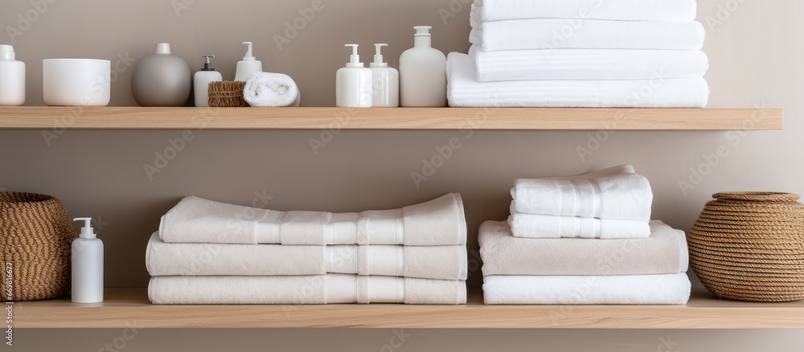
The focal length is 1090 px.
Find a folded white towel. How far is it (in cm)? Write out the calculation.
Pixel: (302, 291)
Opposite edges: (148, 288), (464, 291)
Size in pixels = √((464 − 148)² + (291 − 288)²) = 316 px
True size ≈ 64.6 cm
Distance from the camera = focal length × true size / size in pixels = 1090 × 64.6 / 316 = 222.8 cm
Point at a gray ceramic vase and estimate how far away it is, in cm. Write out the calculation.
Pixel: (162, 80)
Opposite edges: (131, 89), (190, 71)
Size in pixels = √((190 − 131)² + (89 − 71)²) = 62 px
True size ≈ 13.3 cm
Distance from the camera = focal length × true size / size in pixels = 1090 × 13.3 / 62 = 233.8 cm
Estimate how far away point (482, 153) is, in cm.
250.1
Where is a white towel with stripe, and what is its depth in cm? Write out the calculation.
Pixel: (588, 196)
Opposite edges: (512, 196), (652, 194)
Size in pixels = √((652 − 512)² + (196 − 194)²) = 140 px
True size ≈ 28.8 cm
Distance from the camera = focal length × true size / size in pixels = 1090 × 28.8 / 140 = 224.2 cm
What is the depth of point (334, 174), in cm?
250.1
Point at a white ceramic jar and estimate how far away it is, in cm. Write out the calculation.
Pixel: (76, 82)
Opposite edges: (43, 81), (111, 83)
Size in pixels = √((111 − 43)² + (83 − 81)²) = 68 px
True size ≈ 14.1 cm
Distance from the camera = focal length × true size / size in pixels = 1090 × 14.1 / 68 = 226.0 cm
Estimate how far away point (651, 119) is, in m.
2.176
